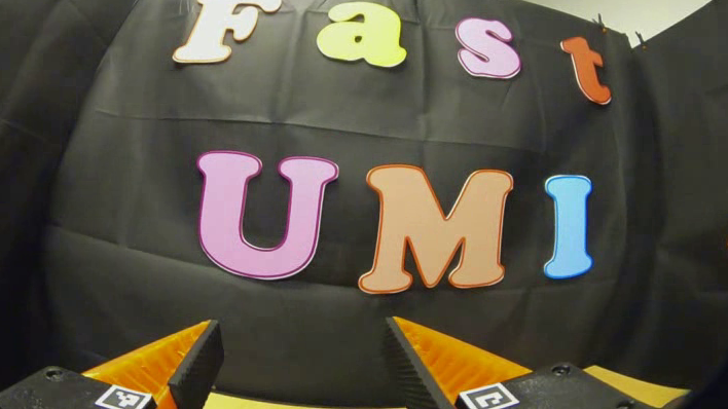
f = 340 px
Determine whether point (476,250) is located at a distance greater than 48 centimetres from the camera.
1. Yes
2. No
1
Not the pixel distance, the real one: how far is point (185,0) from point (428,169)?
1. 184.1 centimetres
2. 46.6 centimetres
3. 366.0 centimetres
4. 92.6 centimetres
4
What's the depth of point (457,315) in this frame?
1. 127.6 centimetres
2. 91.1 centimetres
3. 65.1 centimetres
3
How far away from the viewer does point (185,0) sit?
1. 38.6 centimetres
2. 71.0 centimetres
2
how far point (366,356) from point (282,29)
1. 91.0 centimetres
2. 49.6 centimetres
1
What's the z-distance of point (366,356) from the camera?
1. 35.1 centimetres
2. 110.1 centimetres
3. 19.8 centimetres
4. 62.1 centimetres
4
